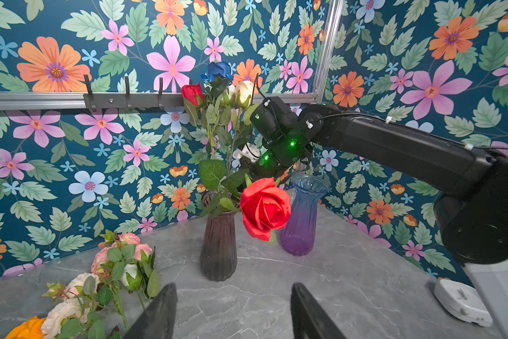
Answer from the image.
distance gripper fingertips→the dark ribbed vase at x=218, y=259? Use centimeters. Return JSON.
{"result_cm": 44.6}
